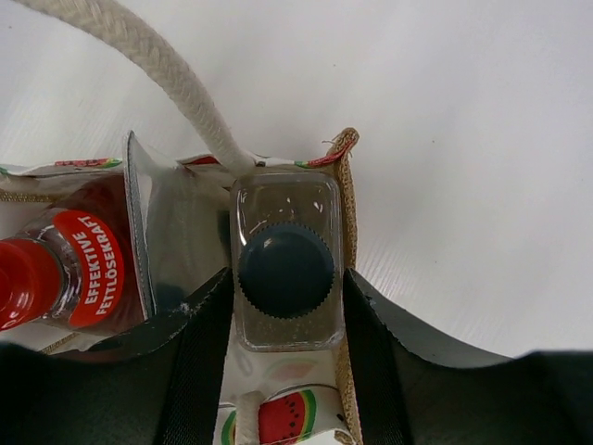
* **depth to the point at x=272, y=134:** 303 mm
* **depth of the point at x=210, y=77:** 302 mm
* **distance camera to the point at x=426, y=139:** 304 mm
